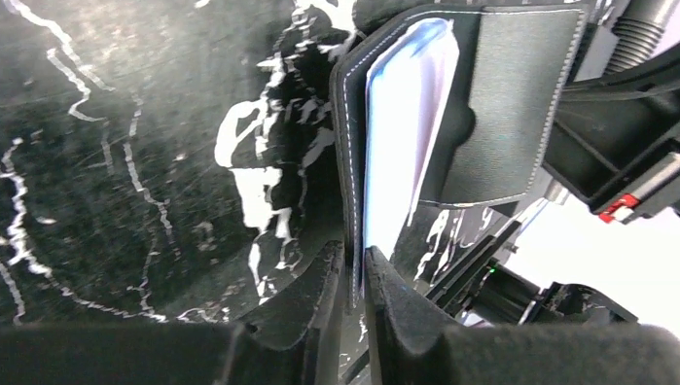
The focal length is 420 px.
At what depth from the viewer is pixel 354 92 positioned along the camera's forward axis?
121 mm

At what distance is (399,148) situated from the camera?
0.149m

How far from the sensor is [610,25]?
1.334ft

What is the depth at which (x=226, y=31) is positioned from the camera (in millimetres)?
107

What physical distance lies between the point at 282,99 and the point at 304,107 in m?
0.011

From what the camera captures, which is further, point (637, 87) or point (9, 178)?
point (637, 87)

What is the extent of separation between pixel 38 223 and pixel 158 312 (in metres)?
0.050

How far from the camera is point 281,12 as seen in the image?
0.117m

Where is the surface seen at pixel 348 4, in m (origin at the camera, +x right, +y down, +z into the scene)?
(0.003, -0.060, 0.134)

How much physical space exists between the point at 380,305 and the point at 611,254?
0.673 meters

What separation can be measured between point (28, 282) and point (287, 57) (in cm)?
8.7

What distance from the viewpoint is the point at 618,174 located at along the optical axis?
214mm

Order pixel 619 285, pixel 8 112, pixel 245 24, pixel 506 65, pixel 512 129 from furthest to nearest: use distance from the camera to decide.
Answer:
pixel 619 285 → pixel 512 129 → pixel 506 65 → pixel 245 24 → pixel 8 112

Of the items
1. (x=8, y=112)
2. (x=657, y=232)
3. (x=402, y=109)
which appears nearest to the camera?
(x=8, y=112)

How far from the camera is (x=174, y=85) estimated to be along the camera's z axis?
103 millimetres

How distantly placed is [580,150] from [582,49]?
0.112 meters

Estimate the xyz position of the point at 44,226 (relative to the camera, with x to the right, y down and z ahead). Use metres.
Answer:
(-0.065, 0.007, 0.095)

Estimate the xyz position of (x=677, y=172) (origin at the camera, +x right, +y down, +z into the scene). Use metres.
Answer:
(0.167, -0.010, 0.199)

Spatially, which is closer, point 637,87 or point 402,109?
point 402,109

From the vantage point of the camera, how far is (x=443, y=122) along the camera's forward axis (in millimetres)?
180

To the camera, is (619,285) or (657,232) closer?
(657,232)

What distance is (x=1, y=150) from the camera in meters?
0.083
